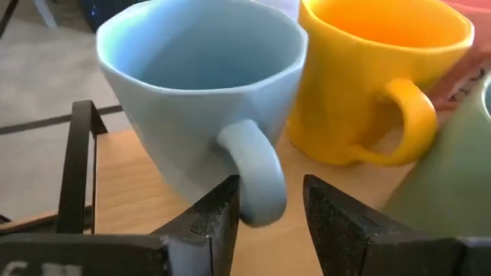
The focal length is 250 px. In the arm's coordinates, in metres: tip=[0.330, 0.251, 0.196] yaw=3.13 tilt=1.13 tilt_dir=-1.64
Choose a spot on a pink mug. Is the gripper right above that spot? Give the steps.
Pink mug: at (450, 90)
Going straight down, the gripper lands at: (255, 235)
Error right in the picture ≈ 0.138 m
Error up in the picture ≈ 0.088 m
Picture right, in the arm's axes = (cos(yaw), sin(yaw)) = (cos(3.13), sin(3.13)) = (-1.000, 0.012)
Picture up, in the arm's axes = (-sin(yaw), cos(yaw)) = (-0.012, -1.000)
Move = error right × picture right + error up × picture up = 0.138 × (-1.000, 0.012) + 0.088 × (-0.012, -1.000) = (-0.139, -0.086) m
Goal = tip + move = (0.330, 0.251) + (-0.139, -0.086) = (0.191, 0.165) m
Distance to move = √((-0.139)² + (-0.086)²) = 0.163 m
Lined up (within 0.02 m)? 0.163 ≥ 0.02, so no
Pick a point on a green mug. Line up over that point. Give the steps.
Green mug: at (439, 202)
Going straight down, the gripper lands at: (255, 235)
Error right in the picture ≈ 0.065 m
Error up in the picture ≈ -0.012 m (measured in the arm's xy plane; from this camera angle, the point appears above the landing spot)
Picture right, in the arm's axes = (cos(yaw), sin(yaw)) = (cos(3.13), sin(3.13)) = (-1.000, 0.012)
Picture up, in the arm's axes = (-sin(yaw), cos(yaw)) = (-0.012, -1.000)
Move = error right × picture right + error up × picture up = 0.065 × (-1.000, 0.012) + (-0.012) × (-0.012, -1.000) = (-0.065, 0.013) m
Goal = tip + move = (0.330, 0.251) + (-0.065, 0.013) = (0.265, 0.264) m
Distance to move = √((-0.065)² + 0.013²) = 0.066 m
Lined up before moving (within 0.02 m)? 0.066 ≥ 0.02, so no
